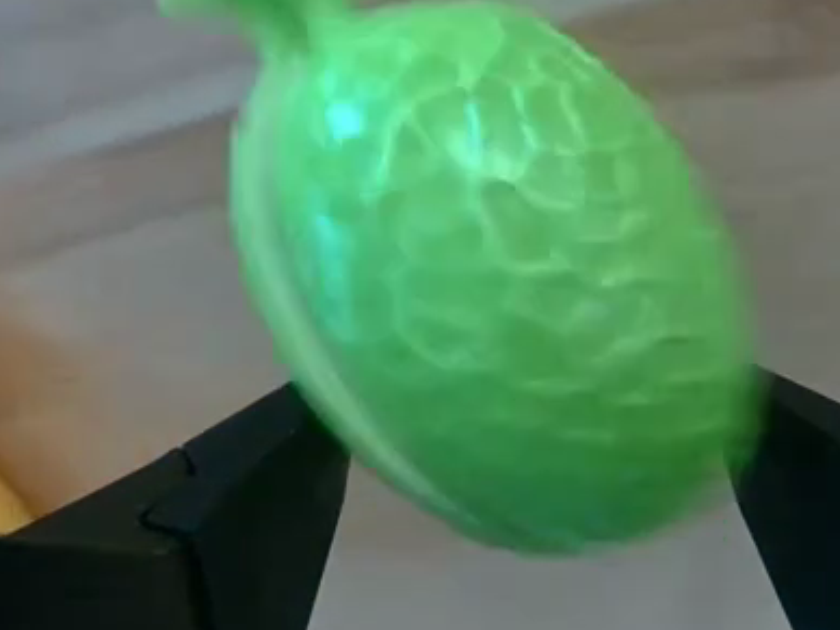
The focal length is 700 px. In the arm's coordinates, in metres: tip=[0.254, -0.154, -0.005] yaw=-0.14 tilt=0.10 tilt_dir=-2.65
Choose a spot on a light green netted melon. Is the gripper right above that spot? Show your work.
Light green netted melon: pixel (494, 282)
Where the gripper would land: (550, 397)
Gap right in the image ≈ -0.006 m
Gap up in the image ≈ 0.031 m
Image right, in the arm's axes = (cos(yaw), sin(yaw)) = (cos(-0.14), sin(-0.14)) = (0.990, -0.140)
Image up, in the arm's axes = (-sin(yaw), cos(yaw)) = (0.140, 0.990)
Move = gap right × image right + gap up × image up = -0.006 × (0.990, -0.140) + 0.031 × (0.140, 0.990) = (-0.002, 0.032) m
Goal = tip + move = (0.254, -0.154) + (-0.002, 0.032) = (0.252, -0.122) m
Length of the move = √((-0.002)² + 0.032²) = 0.032 m
Lined up (within 0.02 m)? 0.032 ≥ 0.02, so no
